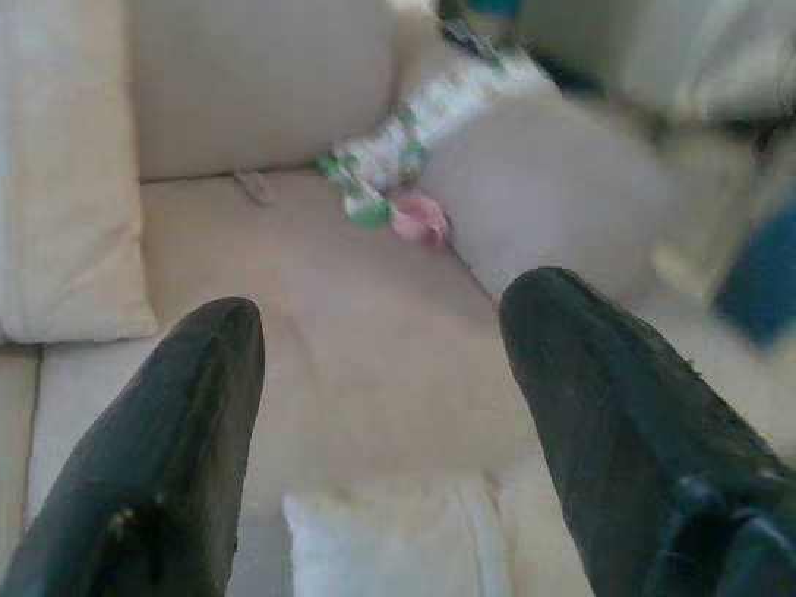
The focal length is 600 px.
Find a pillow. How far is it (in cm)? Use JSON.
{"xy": [13, 230], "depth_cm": 63.5}
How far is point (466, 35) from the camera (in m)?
1.054
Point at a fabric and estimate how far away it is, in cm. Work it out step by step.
Position in the image: (404, 537)
Edges: (293, 537), (502, 537)
Span in the image = 502 - 293 = 209 px
Actual span ≈ 14.9 cm
Distance from the camera = focal length · actual span / span in the image = 600 · 14.9 / 209 = 42.8 cm
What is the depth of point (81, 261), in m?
0.660
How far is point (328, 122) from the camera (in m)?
1.003
